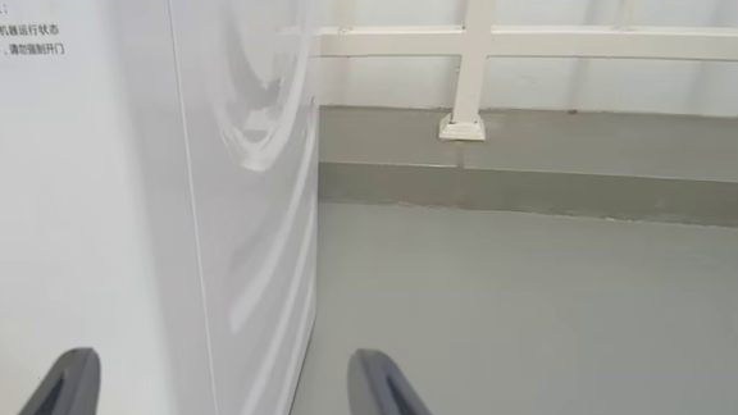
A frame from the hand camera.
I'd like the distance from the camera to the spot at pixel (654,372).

72.8 cm, roughly.

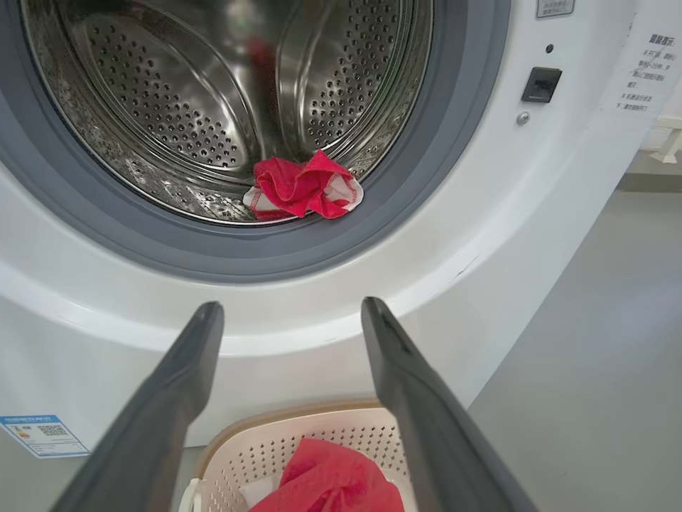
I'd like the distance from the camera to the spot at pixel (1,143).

16.9 cm, roughly.

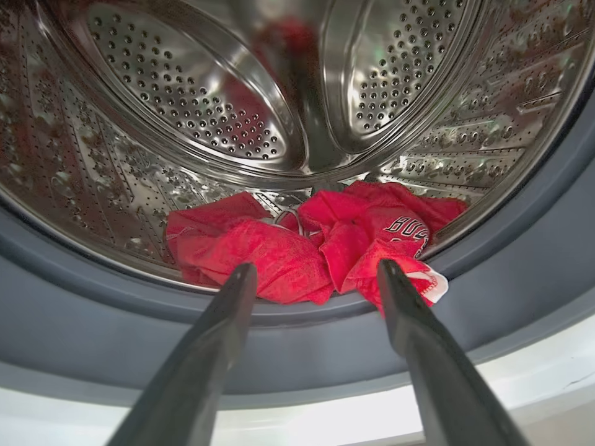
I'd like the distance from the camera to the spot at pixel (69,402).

14.5 cm, roughly.

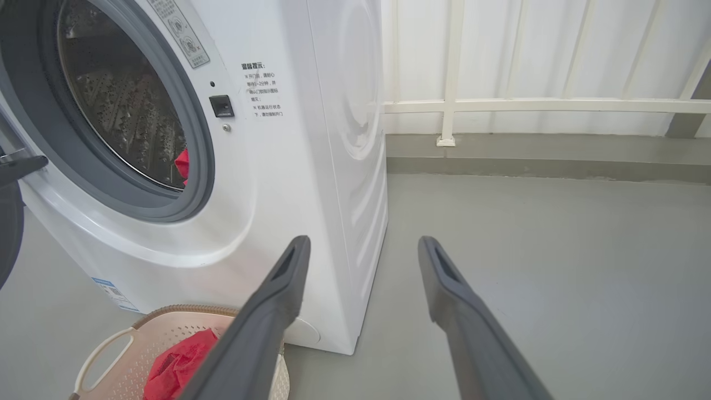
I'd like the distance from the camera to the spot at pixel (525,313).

51.5 cm, roughly.

